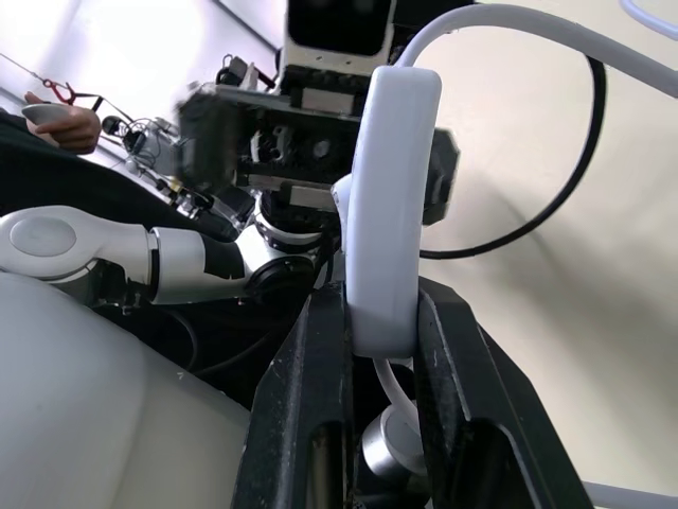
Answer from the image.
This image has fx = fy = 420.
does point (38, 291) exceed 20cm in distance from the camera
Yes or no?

Yes

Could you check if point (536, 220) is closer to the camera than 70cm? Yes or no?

Yes

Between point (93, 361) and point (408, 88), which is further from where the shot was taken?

Point (93, 361)

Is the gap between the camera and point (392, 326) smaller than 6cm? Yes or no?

No

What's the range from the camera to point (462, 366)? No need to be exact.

Around 6cm

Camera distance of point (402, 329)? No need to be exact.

Around 8cm

